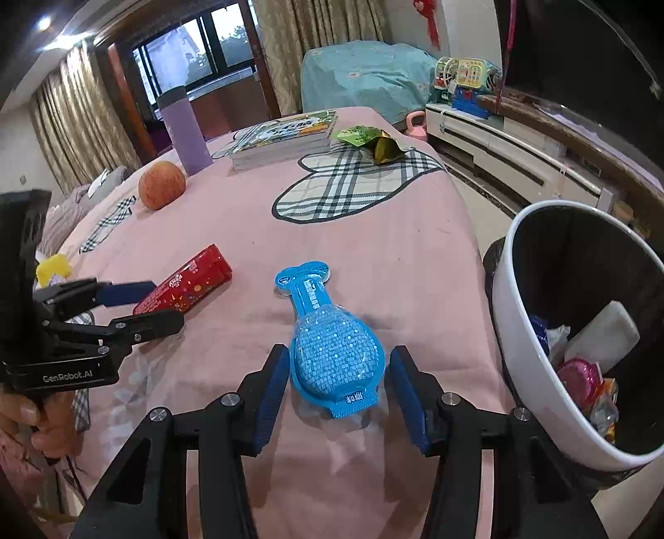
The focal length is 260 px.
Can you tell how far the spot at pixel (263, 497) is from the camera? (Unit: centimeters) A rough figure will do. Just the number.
8
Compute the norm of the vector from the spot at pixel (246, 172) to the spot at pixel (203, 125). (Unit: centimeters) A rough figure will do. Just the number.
373
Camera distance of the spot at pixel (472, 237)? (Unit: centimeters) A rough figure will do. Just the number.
17
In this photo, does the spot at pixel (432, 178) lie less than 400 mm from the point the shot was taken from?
yep
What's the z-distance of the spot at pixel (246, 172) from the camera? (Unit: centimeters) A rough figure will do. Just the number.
34
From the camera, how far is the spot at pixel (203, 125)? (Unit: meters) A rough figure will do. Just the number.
2.81
